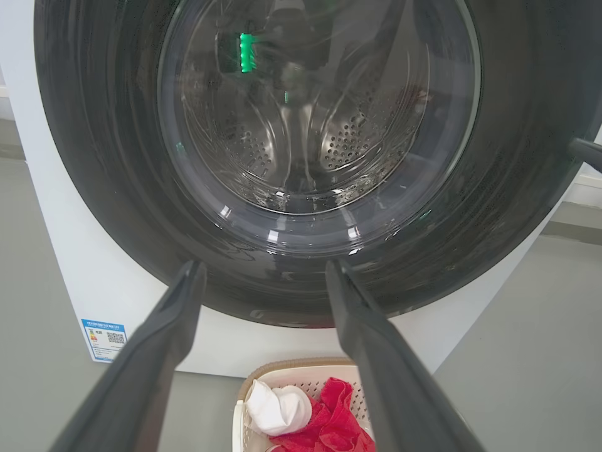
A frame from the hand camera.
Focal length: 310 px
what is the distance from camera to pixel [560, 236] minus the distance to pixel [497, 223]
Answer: 939 mm.
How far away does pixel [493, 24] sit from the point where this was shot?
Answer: 234 mm.
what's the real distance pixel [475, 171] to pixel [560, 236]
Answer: 1267 mm.
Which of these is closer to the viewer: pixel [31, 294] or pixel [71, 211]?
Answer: Pixel [71, 211].
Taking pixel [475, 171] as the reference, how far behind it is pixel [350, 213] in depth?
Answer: 72 mm.
